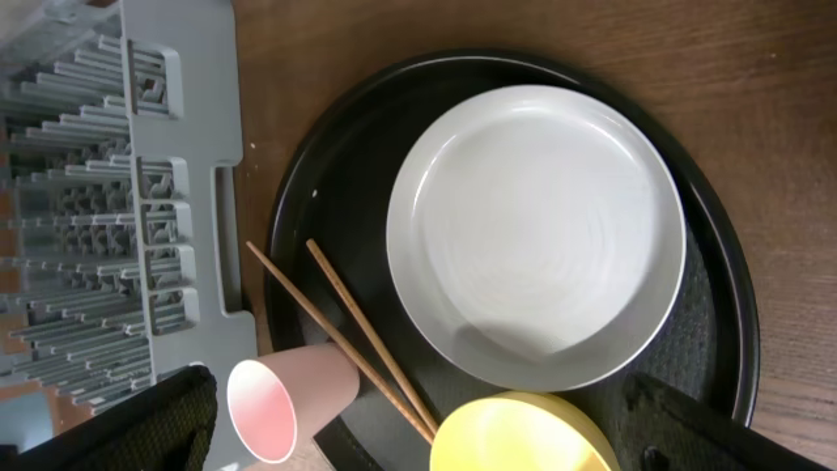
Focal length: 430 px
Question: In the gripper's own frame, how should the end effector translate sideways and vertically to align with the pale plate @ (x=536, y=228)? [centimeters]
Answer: 7.6cm to the right / 3.7cm down

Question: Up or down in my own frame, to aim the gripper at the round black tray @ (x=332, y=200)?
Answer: down

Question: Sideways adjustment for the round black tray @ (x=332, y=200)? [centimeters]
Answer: 7.3cm to the left

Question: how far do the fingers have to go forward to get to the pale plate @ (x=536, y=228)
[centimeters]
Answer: 17.6cm

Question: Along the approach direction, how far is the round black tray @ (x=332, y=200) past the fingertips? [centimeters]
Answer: 27.3cm

